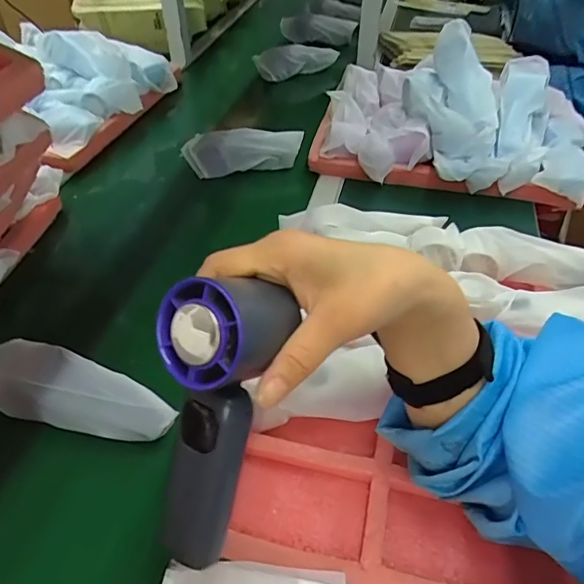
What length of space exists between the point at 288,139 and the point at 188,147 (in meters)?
0.163

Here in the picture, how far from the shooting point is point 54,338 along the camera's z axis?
2.620 ft

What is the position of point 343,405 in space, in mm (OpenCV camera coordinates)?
(47, 104, 438)

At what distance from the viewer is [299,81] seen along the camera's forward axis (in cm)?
114.4

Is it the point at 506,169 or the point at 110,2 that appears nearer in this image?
the point at 506,169

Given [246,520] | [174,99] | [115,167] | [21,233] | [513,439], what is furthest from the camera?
[174,99]

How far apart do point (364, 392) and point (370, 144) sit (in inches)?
18.07

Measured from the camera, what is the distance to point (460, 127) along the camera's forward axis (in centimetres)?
70.6

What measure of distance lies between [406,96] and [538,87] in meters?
0.210

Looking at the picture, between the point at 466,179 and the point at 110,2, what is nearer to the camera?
the point at 466,179

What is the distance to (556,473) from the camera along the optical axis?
0.279 m

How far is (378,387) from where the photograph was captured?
1.427 ft

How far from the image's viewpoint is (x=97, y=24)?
1.121 metres

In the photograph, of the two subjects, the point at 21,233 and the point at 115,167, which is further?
the point at 115,167

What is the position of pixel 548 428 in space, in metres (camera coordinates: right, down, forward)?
(0.158, 0.085, 0.295)

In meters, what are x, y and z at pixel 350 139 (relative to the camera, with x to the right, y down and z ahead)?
(0.090, -0.236, 0.761)

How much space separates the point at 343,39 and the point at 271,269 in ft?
3.985

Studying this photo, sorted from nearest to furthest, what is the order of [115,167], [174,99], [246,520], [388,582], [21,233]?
[388,582] → [246,520] → [21,233] → [115,167] → [174,99]

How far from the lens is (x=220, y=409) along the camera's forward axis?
0.243 meters

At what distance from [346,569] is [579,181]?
0.646 meters

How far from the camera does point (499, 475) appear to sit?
0.329 meters

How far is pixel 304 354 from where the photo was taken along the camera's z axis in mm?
235

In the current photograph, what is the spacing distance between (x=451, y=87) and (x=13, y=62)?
1.884ft
